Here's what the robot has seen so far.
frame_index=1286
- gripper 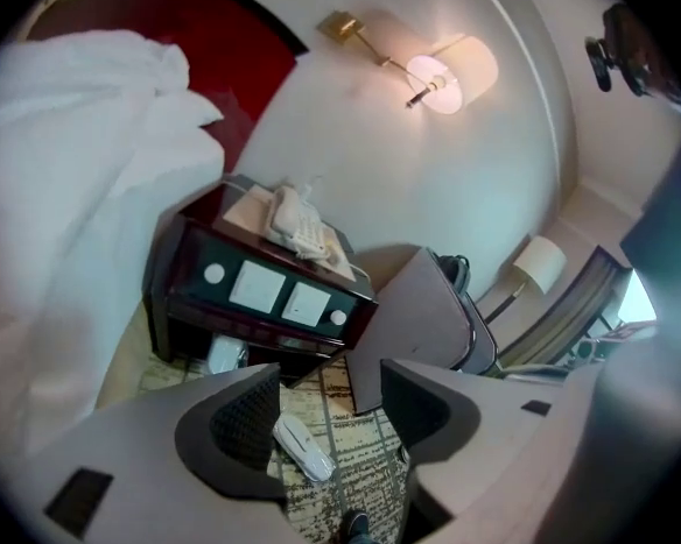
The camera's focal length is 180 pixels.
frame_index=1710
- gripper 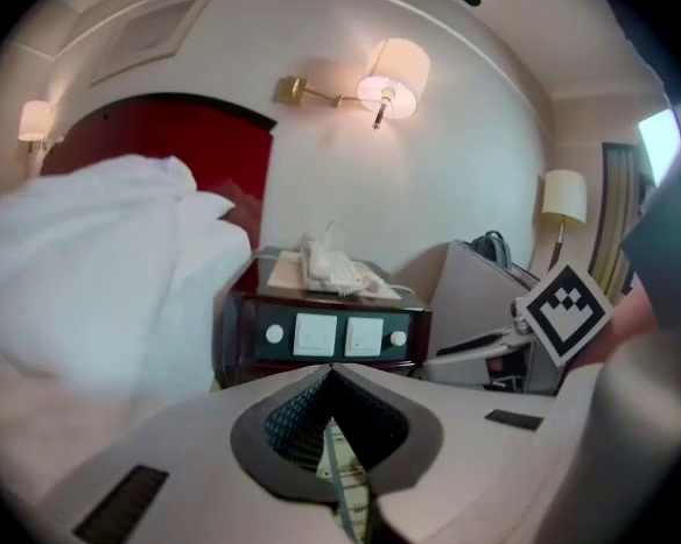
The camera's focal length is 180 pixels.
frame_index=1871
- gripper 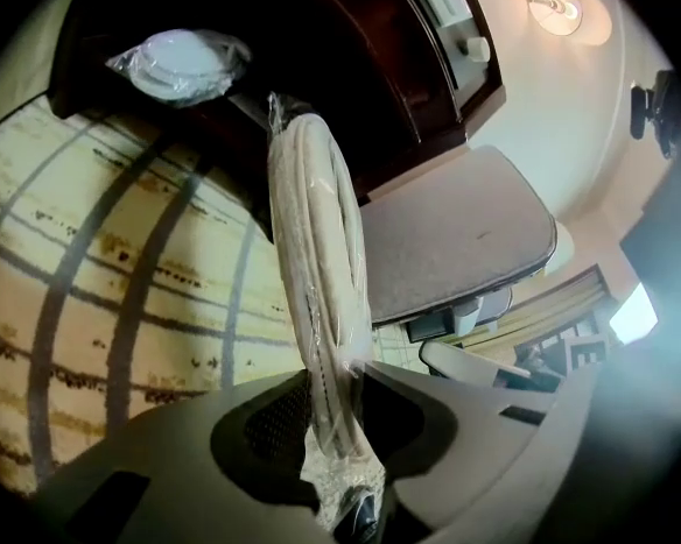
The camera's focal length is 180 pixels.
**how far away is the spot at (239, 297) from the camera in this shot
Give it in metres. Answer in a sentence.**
The spot at (239, 297) is at a depth of 0.236m.

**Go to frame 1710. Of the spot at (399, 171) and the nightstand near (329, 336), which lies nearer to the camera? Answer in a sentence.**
Looking at the spot at (399, 171) and the nightstand near (329, 336), the camera sits closer to the nightstand near (329, 336).

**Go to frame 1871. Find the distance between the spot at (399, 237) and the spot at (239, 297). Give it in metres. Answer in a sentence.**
Measured in 3D, the distance from the spot at (399, 237) to the spot at (239, 297) is 0.503m.

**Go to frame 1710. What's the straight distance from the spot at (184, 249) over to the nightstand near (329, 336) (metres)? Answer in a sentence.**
The 3D distance between the spot at (184, 249) and the nightstand near (329, 336) comes to 0.327m.

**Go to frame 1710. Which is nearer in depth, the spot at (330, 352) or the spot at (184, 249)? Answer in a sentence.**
Comparing how far the spot at (330, 352) and the spot at (184, 249) are from the camera, the nearer is the spot at (184, 249).

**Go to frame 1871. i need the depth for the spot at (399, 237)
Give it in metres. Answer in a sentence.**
Along the camera's viewing axis, the spot at (399, 237) is 0.570m out.

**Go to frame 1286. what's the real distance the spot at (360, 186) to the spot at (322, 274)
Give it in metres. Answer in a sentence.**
The spot at (360, 186) and the spot at (322, 274) sit about 0.508m from each other.

